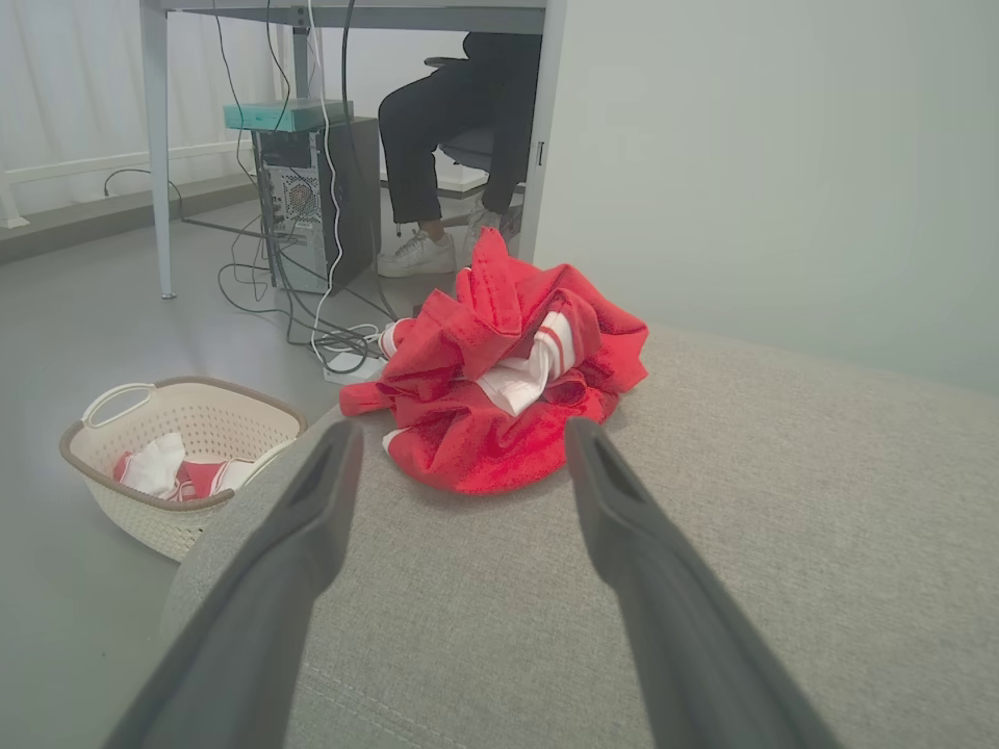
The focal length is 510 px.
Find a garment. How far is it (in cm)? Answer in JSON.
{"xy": [511, 339], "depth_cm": 27.7}
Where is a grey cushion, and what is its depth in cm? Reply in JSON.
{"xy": [904, 511], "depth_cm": 30.7}
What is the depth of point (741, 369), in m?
0.465
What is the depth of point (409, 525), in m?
0.300
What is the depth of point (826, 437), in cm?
37.1
